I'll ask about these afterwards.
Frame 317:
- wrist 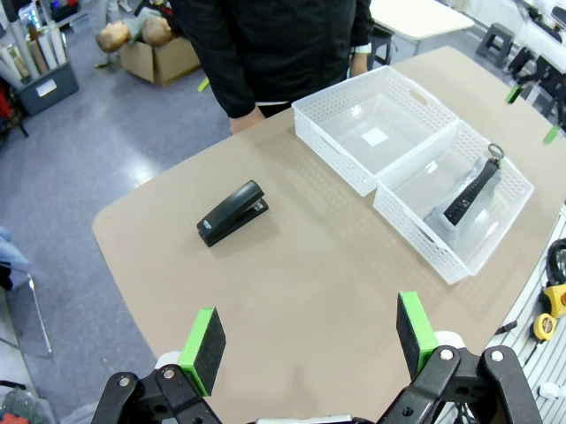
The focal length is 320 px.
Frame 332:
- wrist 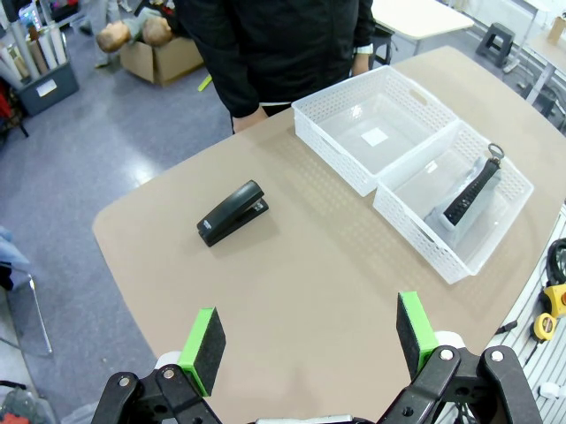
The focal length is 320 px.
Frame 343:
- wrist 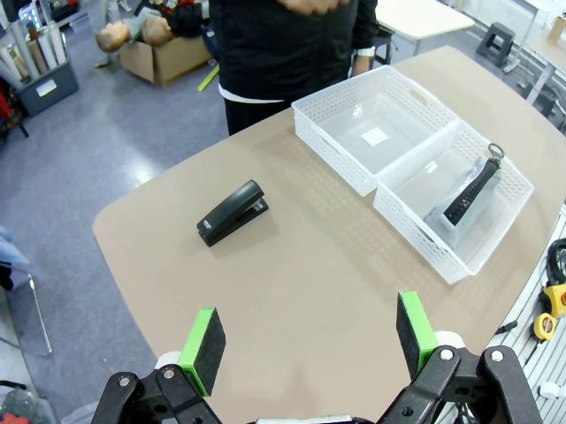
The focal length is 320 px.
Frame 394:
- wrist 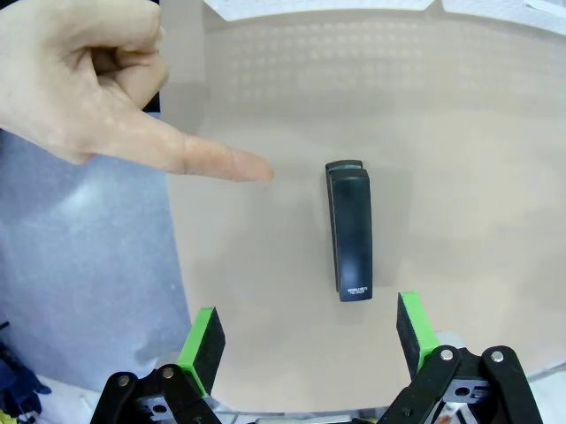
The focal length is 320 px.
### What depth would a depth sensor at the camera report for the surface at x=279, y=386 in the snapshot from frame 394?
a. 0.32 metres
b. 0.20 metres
a

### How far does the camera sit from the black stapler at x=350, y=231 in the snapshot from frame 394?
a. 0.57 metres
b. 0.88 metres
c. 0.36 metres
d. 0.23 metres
d

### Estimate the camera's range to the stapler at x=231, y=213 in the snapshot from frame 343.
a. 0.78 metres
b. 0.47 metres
b

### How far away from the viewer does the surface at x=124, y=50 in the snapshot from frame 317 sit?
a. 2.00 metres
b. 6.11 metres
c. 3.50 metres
a

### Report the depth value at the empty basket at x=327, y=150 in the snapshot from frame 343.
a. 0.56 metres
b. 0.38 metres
a

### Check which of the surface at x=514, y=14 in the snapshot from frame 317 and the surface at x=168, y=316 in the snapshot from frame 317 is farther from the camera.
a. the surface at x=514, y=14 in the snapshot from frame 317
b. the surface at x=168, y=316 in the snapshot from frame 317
a

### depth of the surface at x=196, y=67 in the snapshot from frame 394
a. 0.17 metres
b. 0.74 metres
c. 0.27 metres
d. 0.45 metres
c

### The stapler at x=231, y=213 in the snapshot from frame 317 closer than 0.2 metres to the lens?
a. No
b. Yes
a

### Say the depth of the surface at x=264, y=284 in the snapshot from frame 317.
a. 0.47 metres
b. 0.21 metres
a

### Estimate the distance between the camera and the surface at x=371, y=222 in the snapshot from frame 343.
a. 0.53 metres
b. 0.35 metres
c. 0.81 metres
a

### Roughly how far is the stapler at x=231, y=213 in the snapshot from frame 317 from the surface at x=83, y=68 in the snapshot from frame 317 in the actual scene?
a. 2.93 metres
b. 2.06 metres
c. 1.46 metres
a

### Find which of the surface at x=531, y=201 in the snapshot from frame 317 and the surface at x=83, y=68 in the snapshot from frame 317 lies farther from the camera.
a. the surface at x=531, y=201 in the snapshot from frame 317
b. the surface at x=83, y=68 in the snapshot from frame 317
b

